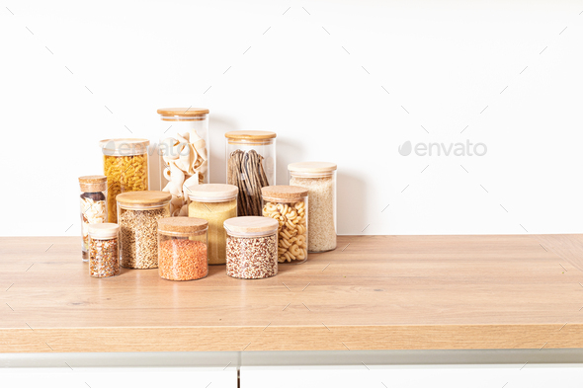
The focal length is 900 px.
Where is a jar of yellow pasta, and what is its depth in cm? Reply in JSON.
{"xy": [124, 169], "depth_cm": 174.1}
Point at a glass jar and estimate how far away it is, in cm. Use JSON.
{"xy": [184, 153], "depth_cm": 176.3}
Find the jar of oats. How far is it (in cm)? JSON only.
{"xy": [318, 201], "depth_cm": 175.4}
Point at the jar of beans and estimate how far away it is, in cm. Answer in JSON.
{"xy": [92, 206], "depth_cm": 166.3}
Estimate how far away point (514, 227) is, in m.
1.913
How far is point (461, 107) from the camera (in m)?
1.871
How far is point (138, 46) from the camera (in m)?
1.823
